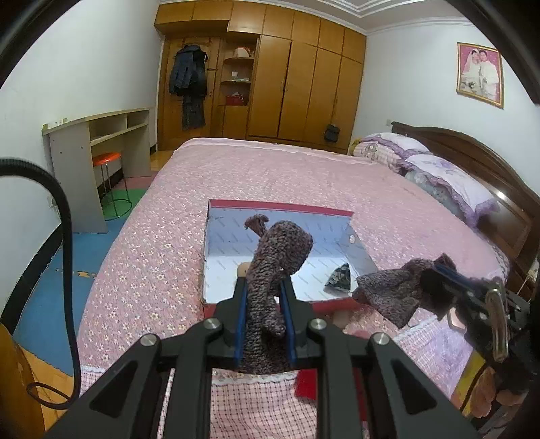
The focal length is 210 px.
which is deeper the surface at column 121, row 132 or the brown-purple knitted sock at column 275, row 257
the surface at column 121, row 132
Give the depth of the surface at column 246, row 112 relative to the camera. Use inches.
around 100.3 inches
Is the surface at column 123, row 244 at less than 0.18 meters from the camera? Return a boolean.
false
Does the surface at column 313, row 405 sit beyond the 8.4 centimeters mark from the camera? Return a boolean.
true
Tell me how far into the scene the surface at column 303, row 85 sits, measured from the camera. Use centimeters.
around 230.6 centimeters
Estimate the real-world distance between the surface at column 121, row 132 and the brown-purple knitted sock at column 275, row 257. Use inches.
around 64.6 inches
